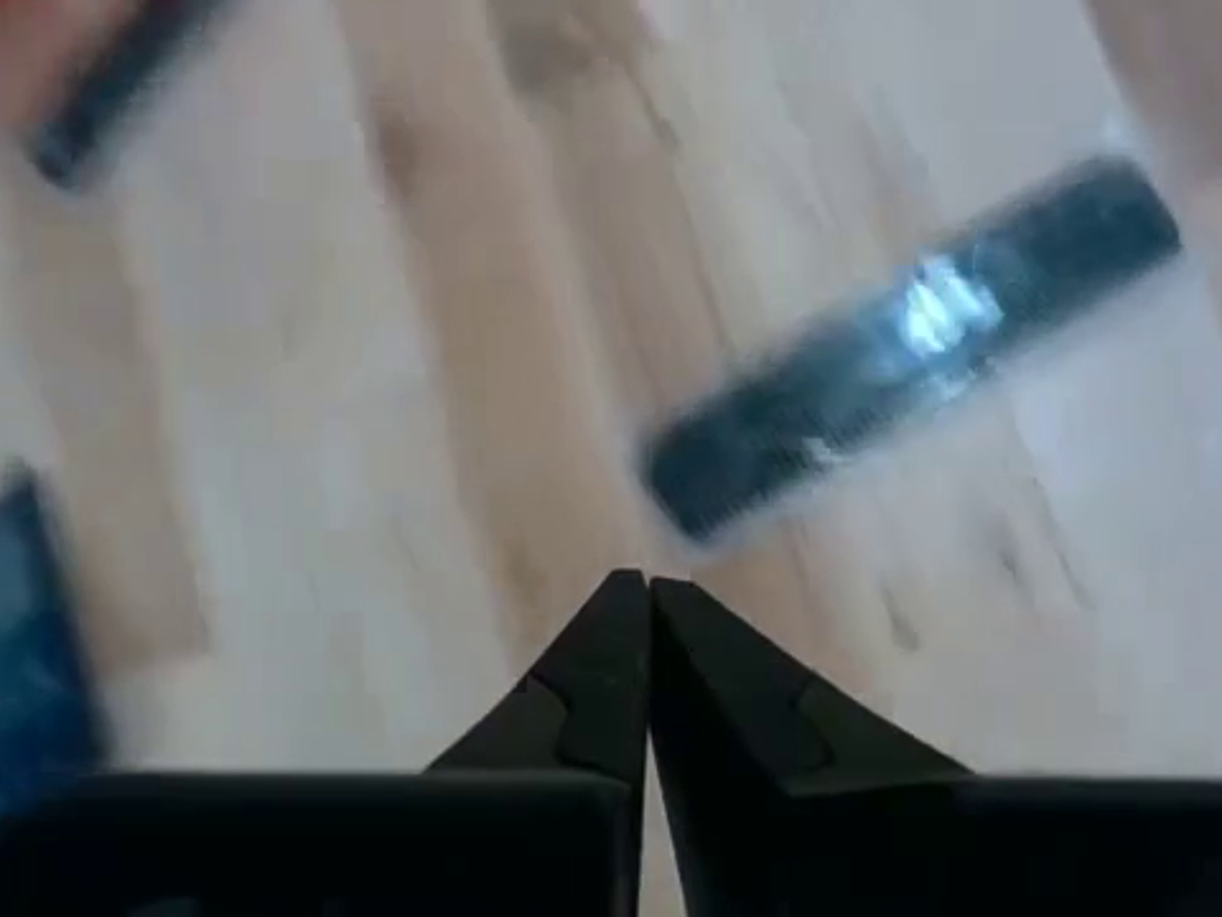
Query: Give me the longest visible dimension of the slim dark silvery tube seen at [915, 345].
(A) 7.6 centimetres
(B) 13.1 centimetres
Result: B
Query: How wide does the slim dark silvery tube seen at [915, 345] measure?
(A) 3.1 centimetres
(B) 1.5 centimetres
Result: A
